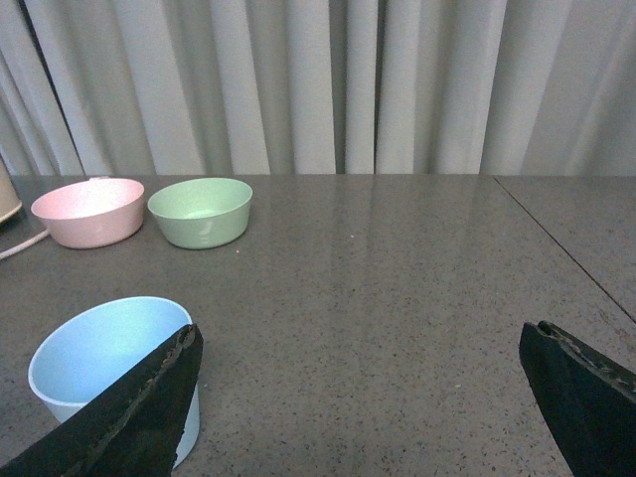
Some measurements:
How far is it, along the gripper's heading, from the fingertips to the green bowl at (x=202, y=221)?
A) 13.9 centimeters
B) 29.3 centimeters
B) 29.3 centimeters
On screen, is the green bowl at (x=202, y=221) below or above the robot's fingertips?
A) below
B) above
B) above
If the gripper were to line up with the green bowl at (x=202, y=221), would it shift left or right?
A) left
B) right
A) left
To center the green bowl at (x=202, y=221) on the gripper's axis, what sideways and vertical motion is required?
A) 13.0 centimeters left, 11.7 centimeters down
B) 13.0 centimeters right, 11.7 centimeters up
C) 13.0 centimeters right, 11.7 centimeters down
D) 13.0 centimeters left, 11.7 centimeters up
A) 13.0 centimeters left, 11.7 centimeters down
